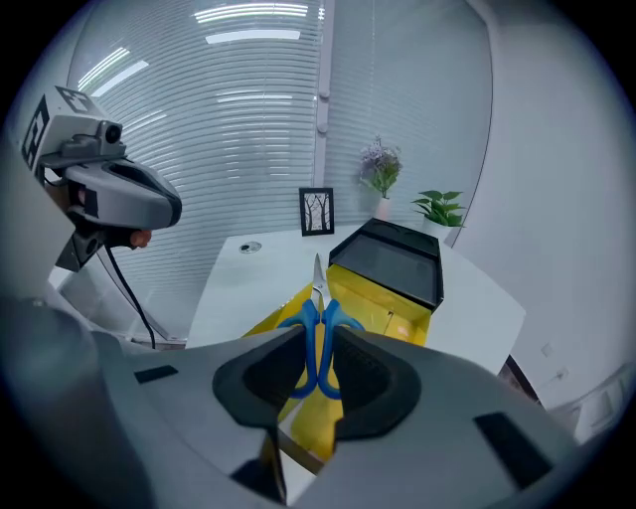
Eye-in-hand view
Q: Camera-to-pixel <353, 280> range?
Options: 42.1 centimeters | 18.4 centimeters | 27.8 centimeters
A: 27.8 centimeters
Q: Who is nearer to the camera, pixel <442, 203> or pixel <236, 133>?
Options: pixel <442, 203> | pixel <236, 133>
A: pixel <236, 133>
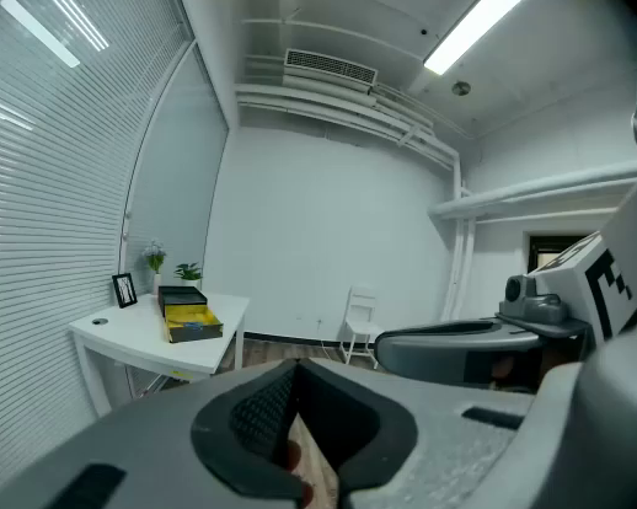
Q: Camera-to-pixel <280, 116> range?
Options: 130.5 centimeters | 78.5 centimeters | 217.0 centimeters
A: 217.0 centimeters
Q: Who is nearer to the camera, pixel <160, 151> or pixel <423, 212>?
Options: pixel <423, 212> | pixel <160, 151>
A: pixel <160, 151>
